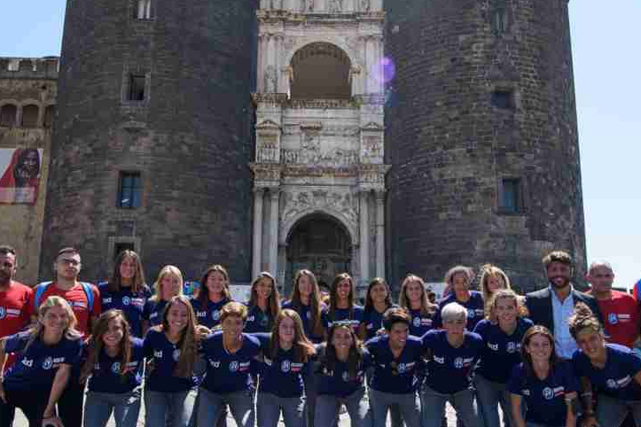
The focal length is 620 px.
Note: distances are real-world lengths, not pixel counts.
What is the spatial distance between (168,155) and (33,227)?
7167 mm

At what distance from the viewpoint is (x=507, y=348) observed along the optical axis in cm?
536

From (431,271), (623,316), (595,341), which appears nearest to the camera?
(595,341)

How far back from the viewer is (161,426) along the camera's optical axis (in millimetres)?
5332

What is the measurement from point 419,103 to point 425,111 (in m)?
0.37

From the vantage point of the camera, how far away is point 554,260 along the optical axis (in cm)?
593

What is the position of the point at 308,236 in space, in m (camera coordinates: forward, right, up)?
(23.19, -0.41, -0.87)

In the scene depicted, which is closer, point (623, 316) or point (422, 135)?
point (623, 316)

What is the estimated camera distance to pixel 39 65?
25.1 metres

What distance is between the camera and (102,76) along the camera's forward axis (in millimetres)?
20621

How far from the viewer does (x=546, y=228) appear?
1905cm

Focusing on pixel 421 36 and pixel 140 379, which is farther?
pixel 421 36

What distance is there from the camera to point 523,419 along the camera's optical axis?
16.1ft

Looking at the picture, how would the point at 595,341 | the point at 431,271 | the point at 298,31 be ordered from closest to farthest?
the point at 595,341
the point at 431,271
the point at 298,31

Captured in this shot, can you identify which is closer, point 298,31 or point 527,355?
point 527,355

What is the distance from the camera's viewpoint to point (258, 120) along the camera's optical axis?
2193 cm

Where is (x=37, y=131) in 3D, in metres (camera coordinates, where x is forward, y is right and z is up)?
(24.29, -10.91, 3.17)

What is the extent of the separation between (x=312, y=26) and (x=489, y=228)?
10.2 m

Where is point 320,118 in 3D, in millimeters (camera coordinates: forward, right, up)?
(22161, 18, 3402)

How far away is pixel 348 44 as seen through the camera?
905 inches

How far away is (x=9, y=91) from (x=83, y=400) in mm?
22138

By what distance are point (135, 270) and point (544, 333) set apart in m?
4.03

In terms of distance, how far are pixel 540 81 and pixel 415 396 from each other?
56.0 ft
